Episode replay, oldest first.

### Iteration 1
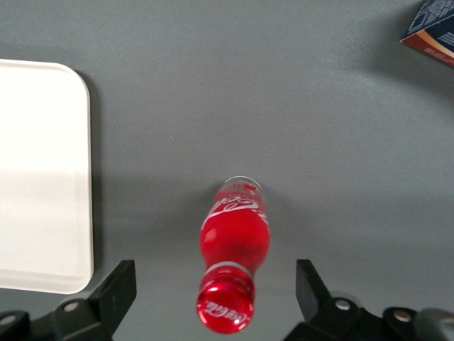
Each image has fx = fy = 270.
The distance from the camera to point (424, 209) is 30.0 cm.

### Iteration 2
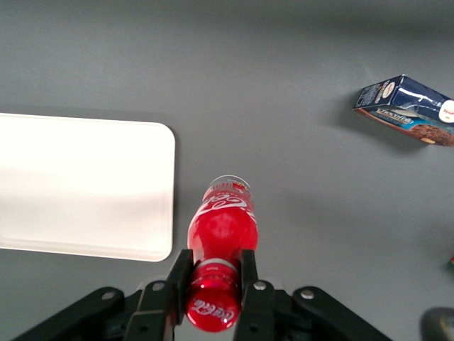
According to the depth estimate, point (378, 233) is 51.7 cm from the camera.

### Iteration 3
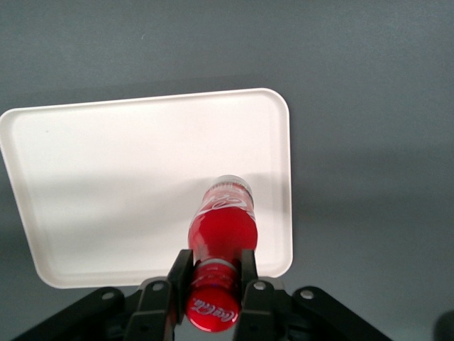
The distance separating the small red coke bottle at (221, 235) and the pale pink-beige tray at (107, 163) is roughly 26.3 cm.
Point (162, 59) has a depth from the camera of 34.1 cm.
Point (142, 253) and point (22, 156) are 21.6 cm apart.

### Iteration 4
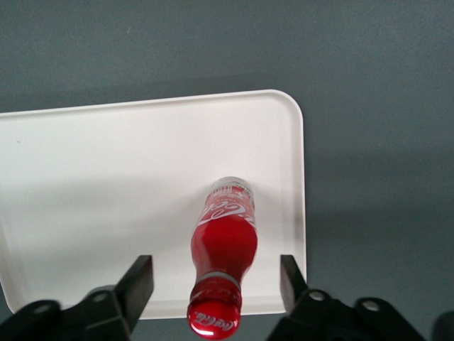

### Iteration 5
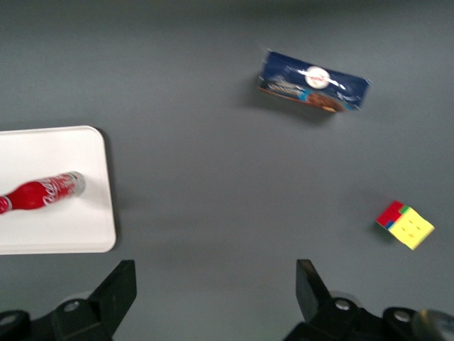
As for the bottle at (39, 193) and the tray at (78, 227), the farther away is the tray.
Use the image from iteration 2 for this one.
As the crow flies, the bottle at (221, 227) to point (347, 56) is 43.1 cm.
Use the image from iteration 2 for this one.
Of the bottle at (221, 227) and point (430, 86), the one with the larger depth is point (430, 86).
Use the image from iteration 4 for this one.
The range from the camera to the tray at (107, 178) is 31.6 cm.
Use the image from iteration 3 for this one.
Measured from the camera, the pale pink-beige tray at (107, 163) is 37.5 cm away.
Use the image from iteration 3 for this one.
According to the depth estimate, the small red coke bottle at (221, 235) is 17.6 cm from the camera.
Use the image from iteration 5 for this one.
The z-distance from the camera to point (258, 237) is 56.3 cm.
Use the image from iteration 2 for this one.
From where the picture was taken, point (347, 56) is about 47.4 cm away.
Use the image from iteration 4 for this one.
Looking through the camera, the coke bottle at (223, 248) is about 18.0 cm away.
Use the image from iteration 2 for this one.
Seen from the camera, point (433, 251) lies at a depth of 51.7 cm.
